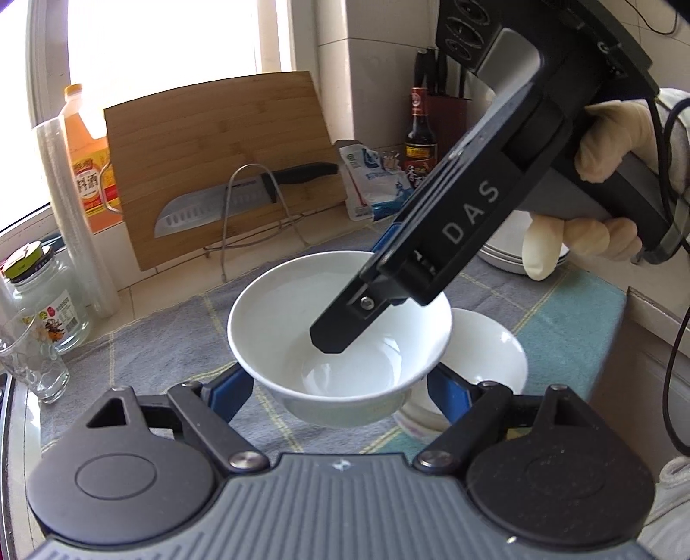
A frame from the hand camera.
Prompt: the spot at pixel [536, 153] further from lens than the spot at pixel [489, 474]
A) Yes
B) No
Response: A)

Prompt: Can you tell if the spot at pixel [271, 312] is more than 26 centimetres away from the camera?
A) Yes
B) No
Response: B)

Prompt: In three-dimensional space, how far apart are the spot at pixel [271, 312] and the spot at pixel [536, 153]?
A) 15.1 centimetres
B) 6.9 centimetres
C) 33.2 centimetres
D) 72.8 centimetres
Response: A)

Prompt: the depth at the spot at pixel [198, 324]?
A) 7.8 centimetres
B) 35.8 centimetres
C) 16.7 centimetres
D) 76.9 centimetres
Response: B)

Prompt: How far is it from the spot at pixel [532, 338] over to the spot at pixel [489, 474]?
A) 7.4 centimetres
B) 31.3 centimetres
C) 12.0 centimetres
D) 19.4 centimetres
Response: B)

